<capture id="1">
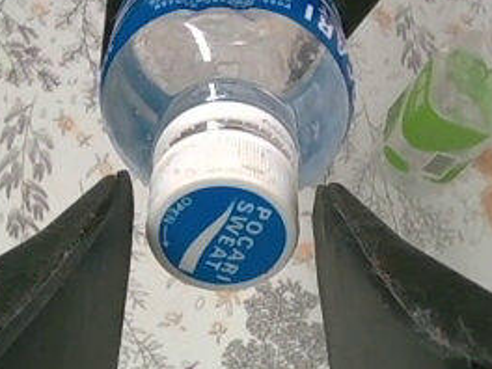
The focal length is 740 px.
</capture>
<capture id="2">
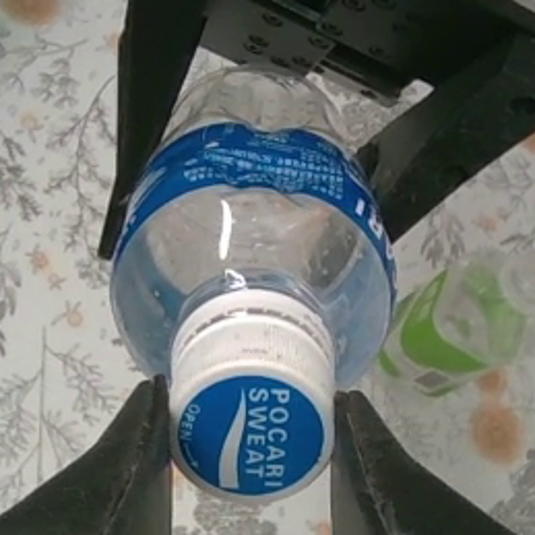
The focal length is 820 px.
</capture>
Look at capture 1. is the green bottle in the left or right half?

Right.

